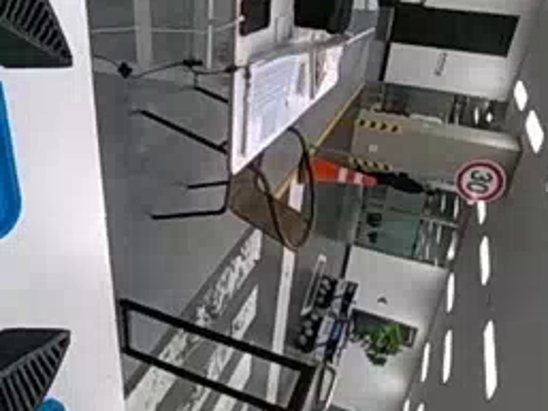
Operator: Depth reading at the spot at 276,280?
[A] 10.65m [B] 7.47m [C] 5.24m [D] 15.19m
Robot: C
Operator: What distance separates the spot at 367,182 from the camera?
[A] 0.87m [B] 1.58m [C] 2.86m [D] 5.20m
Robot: D
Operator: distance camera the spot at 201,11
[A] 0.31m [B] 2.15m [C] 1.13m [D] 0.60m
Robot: B
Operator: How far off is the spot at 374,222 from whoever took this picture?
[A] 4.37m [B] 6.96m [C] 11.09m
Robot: C
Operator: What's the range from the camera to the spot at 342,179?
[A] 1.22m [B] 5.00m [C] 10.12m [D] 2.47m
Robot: B
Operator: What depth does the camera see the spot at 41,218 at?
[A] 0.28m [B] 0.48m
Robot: B
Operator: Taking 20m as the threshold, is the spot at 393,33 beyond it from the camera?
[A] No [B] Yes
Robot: A
